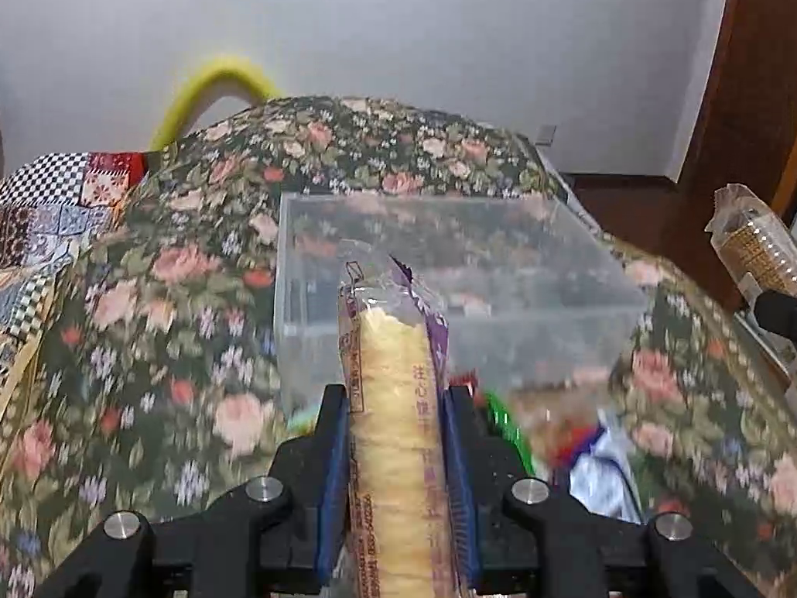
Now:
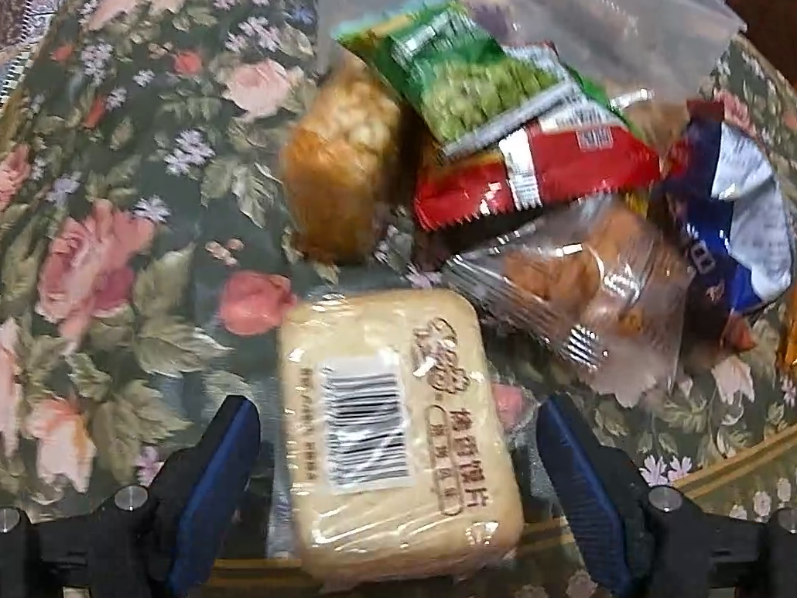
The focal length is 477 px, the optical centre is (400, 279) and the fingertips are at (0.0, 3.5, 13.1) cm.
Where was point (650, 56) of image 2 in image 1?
[568, 343]
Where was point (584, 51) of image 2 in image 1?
[509, 356]
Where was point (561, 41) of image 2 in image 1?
[488, 353]
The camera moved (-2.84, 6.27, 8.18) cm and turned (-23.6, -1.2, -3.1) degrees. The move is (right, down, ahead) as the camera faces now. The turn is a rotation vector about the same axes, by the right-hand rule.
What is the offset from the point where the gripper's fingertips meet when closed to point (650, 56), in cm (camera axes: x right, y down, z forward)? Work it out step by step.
In image 1: (568, 343)
Lens distortion: too large to triangulate
Estimated depth ~ 23.3 cm
Right of the camera ~ 14.8 cm
Down from the camera ~ -13.2 cm
Offset = (right, down, depth) - fingertips = (14.8, -13.2, 23.3) - (0.0, 3.5, 13.1) = (14.8, -16.7, 10.2) cm
Between the fingers? no
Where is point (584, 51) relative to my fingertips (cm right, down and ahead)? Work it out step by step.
In image 1: (509, 356)
Lens distortion: too large to triangulate
Estimated depth ~ 23.1 cm
Right of the camera ~ 10.3 cm
Down from the camera ~ -12.7 cm
Offset = (right, down, depth) - fingertips = (10.3, -12.7, 23.1) - (0.0, 3.5, 13.1) = (10.3, -16.2, 10.0) cm
Between the fingers? no
